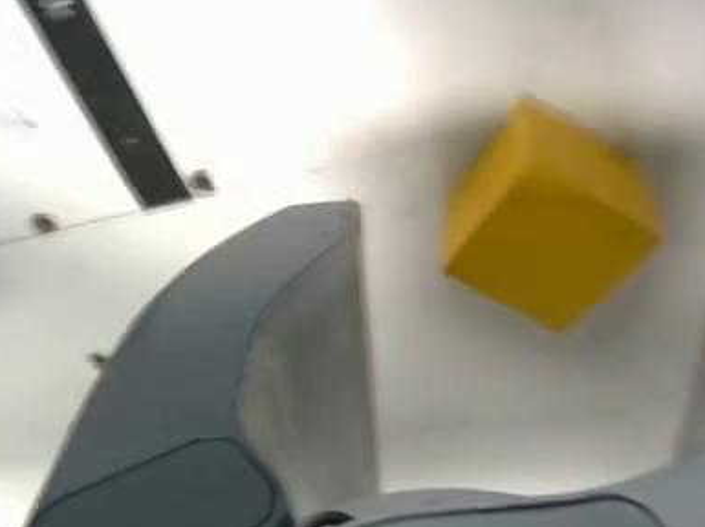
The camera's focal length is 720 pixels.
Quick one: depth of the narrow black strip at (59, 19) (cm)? ~20.6 centimeters
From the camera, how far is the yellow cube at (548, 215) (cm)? ~17.0 centimeters
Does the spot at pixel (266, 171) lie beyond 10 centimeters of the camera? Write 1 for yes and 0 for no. 1
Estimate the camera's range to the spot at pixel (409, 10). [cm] ~19.1 centimeters
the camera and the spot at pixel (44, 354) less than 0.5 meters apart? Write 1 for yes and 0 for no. 1
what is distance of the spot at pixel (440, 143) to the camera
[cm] ~21.3 centimeters
